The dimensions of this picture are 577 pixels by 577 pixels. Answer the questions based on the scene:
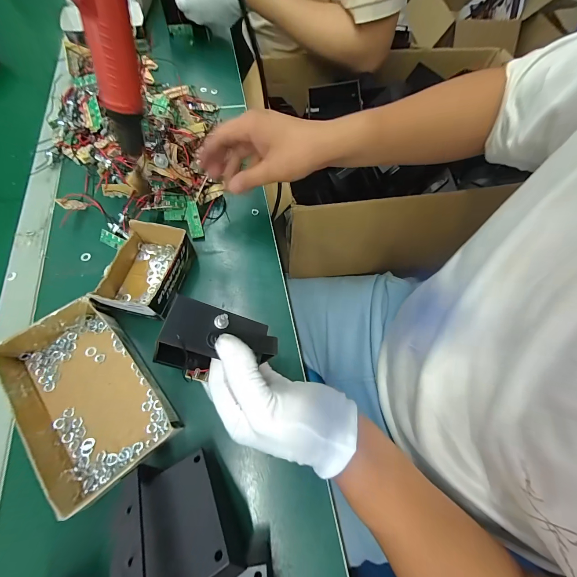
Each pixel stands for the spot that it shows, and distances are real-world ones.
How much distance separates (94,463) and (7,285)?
244mm

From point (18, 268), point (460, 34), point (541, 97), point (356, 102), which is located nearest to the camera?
point (541, 97)

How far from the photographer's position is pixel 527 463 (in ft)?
0.668

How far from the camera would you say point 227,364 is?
7.87 inches

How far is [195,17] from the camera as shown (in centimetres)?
53.1

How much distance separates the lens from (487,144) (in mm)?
331

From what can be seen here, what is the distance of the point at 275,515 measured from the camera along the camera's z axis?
9.84 inches

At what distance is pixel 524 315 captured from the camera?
221 millimetres

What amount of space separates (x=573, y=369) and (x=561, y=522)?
104mm

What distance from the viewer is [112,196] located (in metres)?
0.375

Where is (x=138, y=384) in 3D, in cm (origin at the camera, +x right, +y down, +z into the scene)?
(-16.3, 10.4, 29.0)

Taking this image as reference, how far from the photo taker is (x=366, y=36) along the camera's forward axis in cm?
46.6

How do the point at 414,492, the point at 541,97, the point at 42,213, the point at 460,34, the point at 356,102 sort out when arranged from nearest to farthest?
the point at 414,492
the point at 541,97
the point at 42,213
the point at 356,102
the point at 460,34

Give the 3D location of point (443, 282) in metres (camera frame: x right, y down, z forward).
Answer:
(0.192, -0.008, 0.329)

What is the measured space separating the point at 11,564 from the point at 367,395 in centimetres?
40.7

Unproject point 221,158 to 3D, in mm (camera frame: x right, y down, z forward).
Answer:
(-80, -155, 320)

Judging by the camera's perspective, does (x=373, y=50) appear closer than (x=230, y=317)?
No

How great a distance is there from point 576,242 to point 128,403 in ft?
1.345

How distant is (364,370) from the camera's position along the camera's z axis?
431mm

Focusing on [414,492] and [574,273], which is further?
[414,492]

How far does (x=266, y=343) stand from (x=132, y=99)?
248mm

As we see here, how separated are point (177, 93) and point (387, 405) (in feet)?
1.947

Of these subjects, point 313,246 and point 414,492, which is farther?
point 313,246
